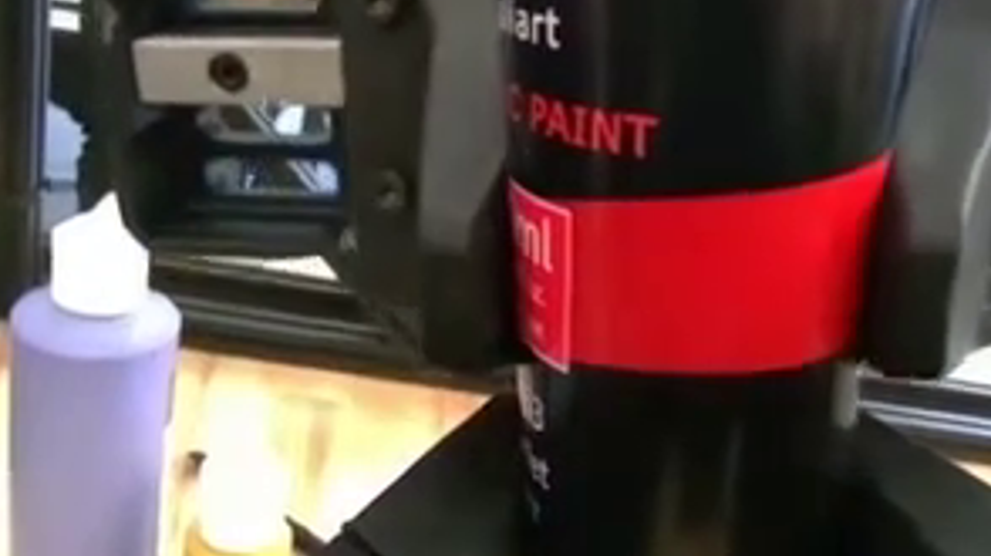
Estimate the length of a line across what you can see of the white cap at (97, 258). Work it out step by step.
True size: about 3.2 cm
Edges: (97, 207), (97, 315)
Apparent size = 315 - 207 = 108 px
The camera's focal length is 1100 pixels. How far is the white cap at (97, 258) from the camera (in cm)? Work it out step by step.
Depth = focal length * true size / apparent size = 1100 * 3.2 / 108 = 32.6 cm
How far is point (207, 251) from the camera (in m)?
0.173
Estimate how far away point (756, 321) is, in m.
0.077
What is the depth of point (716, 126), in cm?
7.2
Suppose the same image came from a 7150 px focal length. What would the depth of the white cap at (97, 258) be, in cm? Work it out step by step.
Depth = focal length * true size / apparent size = 7150 * 3.2 / 108 = 211.9 cm
